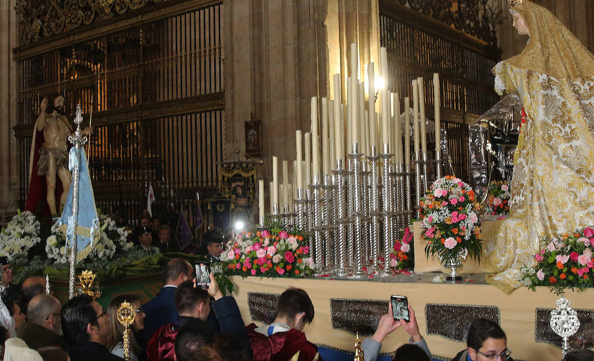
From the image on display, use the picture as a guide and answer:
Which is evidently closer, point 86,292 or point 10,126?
point 86,292

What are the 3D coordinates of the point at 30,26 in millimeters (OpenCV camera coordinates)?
(-6174, -3563, 15616)

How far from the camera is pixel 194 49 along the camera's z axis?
11786 millimetres

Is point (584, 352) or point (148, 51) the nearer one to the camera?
point (584, 352)

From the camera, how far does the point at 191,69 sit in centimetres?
1193

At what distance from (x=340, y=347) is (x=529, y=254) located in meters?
1.51

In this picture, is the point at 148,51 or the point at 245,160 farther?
the point at 148,51

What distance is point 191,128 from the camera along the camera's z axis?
38.6 ft

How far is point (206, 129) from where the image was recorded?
1154cm

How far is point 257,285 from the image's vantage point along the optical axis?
560 centimetres

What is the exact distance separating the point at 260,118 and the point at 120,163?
14.2ft

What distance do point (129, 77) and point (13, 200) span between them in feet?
14.8

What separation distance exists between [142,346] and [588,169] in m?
3.32

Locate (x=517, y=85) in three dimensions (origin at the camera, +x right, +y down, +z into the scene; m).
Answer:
(1.68, -0.72, 5.08)

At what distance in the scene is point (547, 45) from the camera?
512 cm

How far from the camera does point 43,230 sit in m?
9.31

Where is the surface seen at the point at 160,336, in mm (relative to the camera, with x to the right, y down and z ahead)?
(-701, 804, 3423)

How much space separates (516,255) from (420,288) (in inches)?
33.8

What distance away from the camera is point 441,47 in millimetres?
12779

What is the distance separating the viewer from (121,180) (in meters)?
13.0

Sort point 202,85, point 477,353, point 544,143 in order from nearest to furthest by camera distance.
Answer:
point 477,353 → point 544,143 → point 202,85

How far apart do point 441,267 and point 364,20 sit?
5501mm

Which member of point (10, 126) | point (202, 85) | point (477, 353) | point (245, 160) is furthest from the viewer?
point (10, 126)
